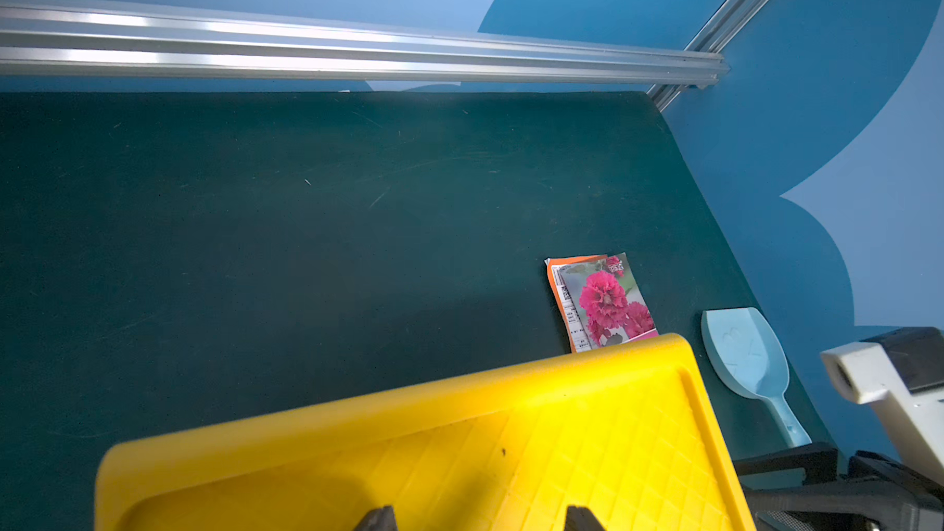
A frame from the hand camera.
Prompt: is the metal rail near (246, 38) more right than the gripper fingers
Response: No.

Prompt: In the wrist-mounted camera's frame, is an up or a down shift needed to point at the metal rail near (246, 38)?
Response: Up.

Prompt: Given the gripper's current pointing direction, how far ahead of the fingertips is the metal rail near (246, 38)? Round it.
Response: 11 inches.

